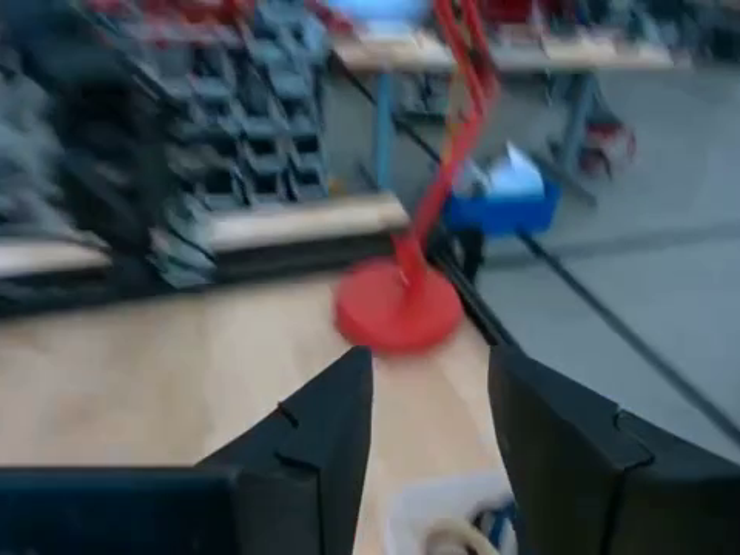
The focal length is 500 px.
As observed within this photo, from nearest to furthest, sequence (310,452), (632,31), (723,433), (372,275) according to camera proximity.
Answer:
(310,452)
(372,275)
(723,433)
(632,31)

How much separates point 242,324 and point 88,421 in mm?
173

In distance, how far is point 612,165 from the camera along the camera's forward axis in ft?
9.886

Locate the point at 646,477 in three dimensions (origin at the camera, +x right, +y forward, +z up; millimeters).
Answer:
(31, 54, -22)

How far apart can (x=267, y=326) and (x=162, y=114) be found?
0.242m

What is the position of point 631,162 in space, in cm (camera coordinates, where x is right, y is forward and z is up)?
(170.8, 320.4, 75.1)

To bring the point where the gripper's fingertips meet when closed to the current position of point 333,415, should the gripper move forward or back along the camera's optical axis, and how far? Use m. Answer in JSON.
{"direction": "back", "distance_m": 0.037}

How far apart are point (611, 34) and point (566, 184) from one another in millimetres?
841

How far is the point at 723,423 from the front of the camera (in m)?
1.500

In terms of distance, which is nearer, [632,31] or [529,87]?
[632,31]

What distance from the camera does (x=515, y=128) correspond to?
336.8cm

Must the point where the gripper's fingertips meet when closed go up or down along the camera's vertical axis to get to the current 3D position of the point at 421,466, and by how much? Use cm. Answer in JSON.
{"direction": "down", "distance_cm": 14.1}

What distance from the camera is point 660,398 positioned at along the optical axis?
157.4 cm

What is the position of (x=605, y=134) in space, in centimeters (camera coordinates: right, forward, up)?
(140.6, 293.7, 85.3)

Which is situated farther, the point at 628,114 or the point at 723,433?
the point at 628,114

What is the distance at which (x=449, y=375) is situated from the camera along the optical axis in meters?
0.506

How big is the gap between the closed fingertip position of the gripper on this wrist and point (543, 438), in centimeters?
3.5

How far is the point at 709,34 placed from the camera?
204.41 inches

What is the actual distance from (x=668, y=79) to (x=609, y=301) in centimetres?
428.5

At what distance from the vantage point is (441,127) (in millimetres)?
3416

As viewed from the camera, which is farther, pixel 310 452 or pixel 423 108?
pixel 423 108

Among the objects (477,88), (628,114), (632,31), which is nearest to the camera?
(477,88)

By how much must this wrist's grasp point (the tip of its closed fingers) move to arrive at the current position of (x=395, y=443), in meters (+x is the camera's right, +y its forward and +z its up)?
(0.010, 0.328, -0.127)

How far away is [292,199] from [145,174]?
6.546 feet

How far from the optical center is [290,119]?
215.6 cm

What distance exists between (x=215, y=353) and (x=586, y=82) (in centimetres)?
269.9

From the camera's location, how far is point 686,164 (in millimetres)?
3219
